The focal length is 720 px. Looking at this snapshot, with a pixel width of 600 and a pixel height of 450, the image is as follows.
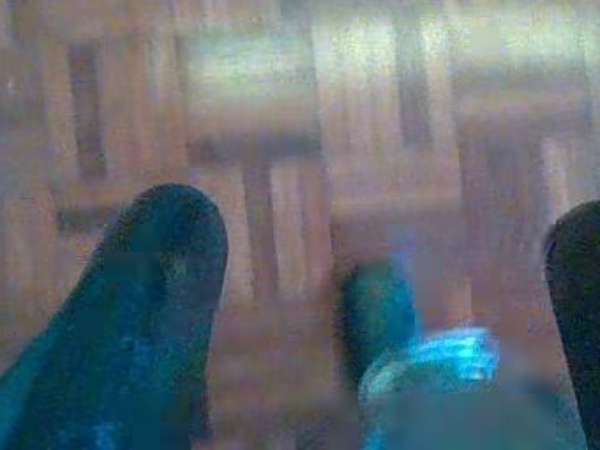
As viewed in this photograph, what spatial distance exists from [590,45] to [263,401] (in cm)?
44.5

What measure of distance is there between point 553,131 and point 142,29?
386 mm

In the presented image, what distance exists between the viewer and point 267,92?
2.144ft

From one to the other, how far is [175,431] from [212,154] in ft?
1.935

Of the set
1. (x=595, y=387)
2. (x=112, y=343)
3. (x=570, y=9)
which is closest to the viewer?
(x=112, y=343)

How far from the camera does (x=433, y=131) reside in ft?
2.130

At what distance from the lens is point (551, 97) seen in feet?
2.111

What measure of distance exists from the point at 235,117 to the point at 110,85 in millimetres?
116

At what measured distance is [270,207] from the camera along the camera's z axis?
2.166ft

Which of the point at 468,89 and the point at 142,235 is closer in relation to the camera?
the point at 142,235

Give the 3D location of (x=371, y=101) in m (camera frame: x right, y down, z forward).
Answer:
(0.065, -0.112, 0.649)

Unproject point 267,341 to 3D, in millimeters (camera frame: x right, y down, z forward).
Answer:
(-30, 107, 667)

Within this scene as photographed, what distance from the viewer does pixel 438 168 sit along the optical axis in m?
0.652

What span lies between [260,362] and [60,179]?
9.74 inches

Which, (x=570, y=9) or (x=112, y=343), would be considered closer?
(x=112, y=343)

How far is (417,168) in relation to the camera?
652mm

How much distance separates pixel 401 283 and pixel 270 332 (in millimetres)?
128

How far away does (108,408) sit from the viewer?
0.061 metres

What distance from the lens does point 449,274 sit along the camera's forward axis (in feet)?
2.164

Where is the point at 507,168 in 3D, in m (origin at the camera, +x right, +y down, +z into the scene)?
(0.191, -0.051, 0.649)

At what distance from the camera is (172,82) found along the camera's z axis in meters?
0.653

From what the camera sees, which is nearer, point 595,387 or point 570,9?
point 595,387

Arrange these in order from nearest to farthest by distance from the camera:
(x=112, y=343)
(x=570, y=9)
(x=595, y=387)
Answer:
(x=112, y=343) → (x=595, y=387) → (x=570, y=9)
